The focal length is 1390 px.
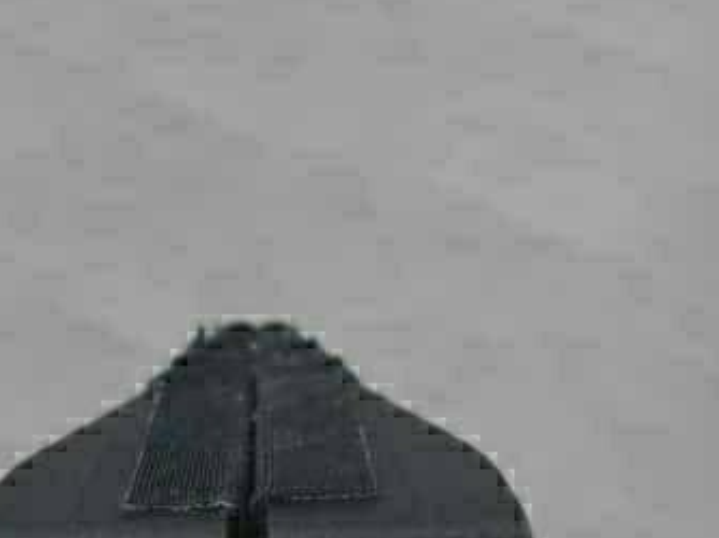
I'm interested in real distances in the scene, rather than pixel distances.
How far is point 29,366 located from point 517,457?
43.5cm

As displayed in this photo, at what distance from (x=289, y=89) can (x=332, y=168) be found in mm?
128

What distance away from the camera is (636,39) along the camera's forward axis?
5.056ft

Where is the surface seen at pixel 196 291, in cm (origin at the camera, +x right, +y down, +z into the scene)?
(-14.8, 2.1, 125.8)

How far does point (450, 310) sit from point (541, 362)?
96 millimetres

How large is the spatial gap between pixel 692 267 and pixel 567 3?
16.16 inches

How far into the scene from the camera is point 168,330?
1232 millimetres

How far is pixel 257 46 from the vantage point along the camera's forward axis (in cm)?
150.0

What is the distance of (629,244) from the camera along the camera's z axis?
132.5cm

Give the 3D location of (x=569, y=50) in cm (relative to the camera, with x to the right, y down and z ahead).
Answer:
(22.9, -23.9, 151.8)

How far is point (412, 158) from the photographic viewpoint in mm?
1391

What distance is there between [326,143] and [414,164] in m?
0.09

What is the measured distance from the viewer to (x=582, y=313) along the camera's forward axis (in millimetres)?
1262

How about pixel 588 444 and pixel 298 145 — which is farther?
pixel 298 145

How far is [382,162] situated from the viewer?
138.6cm

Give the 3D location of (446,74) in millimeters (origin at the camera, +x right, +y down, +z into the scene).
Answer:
(93, -208, 1480)

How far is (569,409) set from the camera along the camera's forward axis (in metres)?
1.19

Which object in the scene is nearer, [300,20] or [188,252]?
[188,252]

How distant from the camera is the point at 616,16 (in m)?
1.56

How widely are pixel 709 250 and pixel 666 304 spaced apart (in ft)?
0.29
